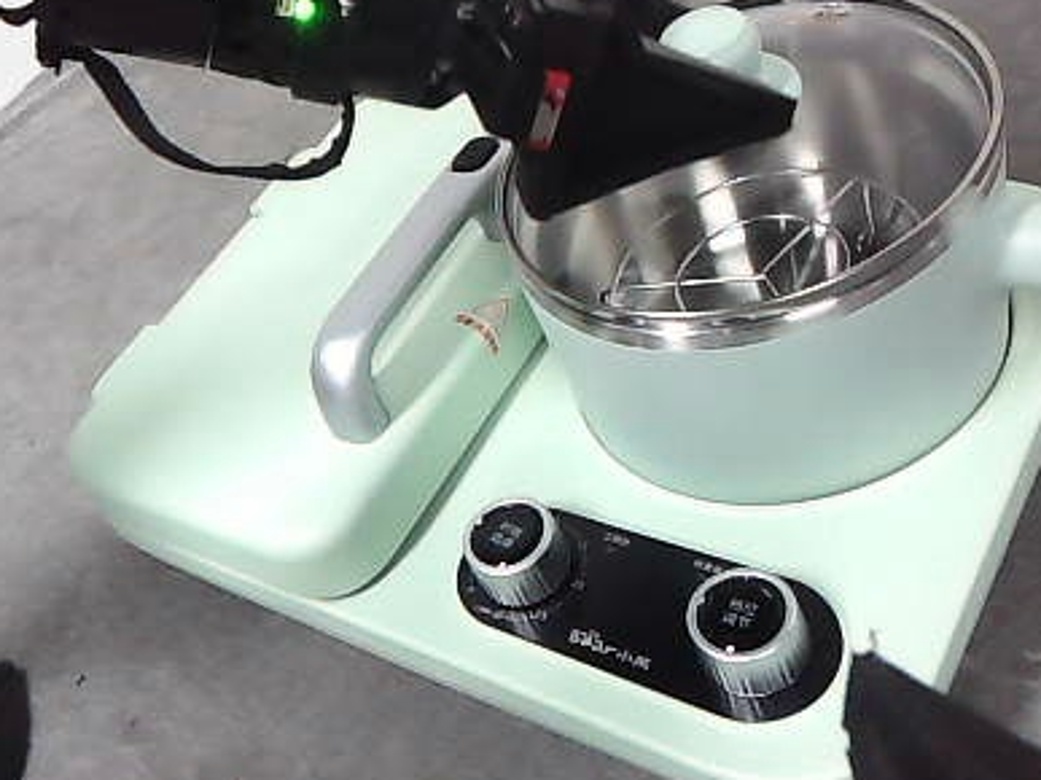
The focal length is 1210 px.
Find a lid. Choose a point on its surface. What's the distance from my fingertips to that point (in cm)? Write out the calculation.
Where the fingertips would meet: pixel (445, 698), depth ≈ 12.3 cm
Lid: pixel (727, 248), depth ≈ 41.5 cm
Ahead = object depth - fingertip depth = 41.5 - 12.3 = 29.2 cm
Right of the fingertips ≈ 9.9 cm
Down from the fingertips ≈ -8.4 cm
Straight-line distance = √(ahead² + right² + down²) = √(29.2² + 9.9² + (-8.4)²) = 32.0 cm
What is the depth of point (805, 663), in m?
0.359
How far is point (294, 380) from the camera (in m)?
0.481
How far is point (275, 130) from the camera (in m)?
0.803
